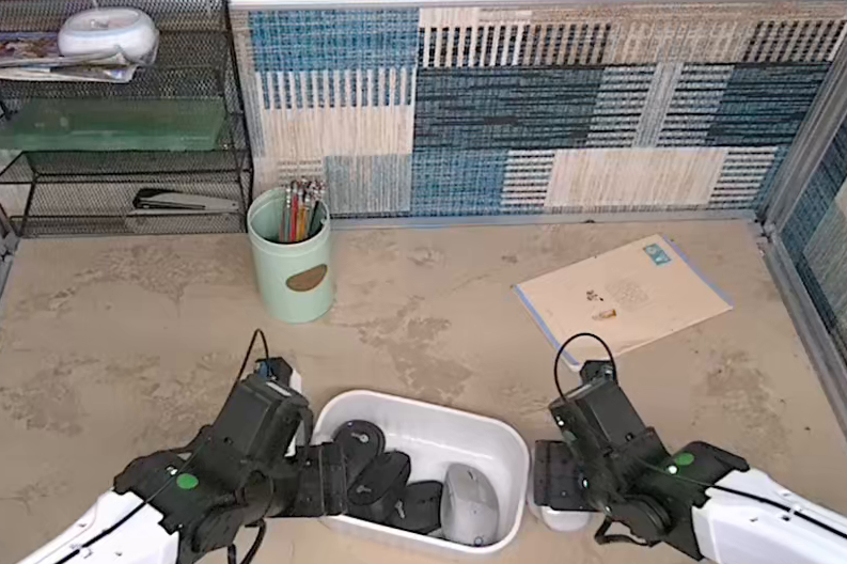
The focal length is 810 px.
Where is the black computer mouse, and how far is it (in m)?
(417, 508), 0.913 m
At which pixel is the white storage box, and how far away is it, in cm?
(434, 436), 97.3 cm
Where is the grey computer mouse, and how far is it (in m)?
(470, 507), 0.889 m
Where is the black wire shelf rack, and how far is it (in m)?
(104, 114), 1.096 m
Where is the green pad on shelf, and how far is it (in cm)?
(31, 124), 100.7 cm
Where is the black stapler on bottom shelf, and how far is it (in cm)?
(146, 199), 112.0 cm
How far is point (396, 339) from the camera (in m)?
1.10
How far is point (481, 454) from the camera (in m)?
0.97
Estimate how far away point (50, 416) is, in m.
1.02
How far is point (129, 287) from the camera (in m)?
1.16
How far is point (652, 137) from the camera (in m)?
1.17
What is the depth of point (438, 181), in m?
1.22
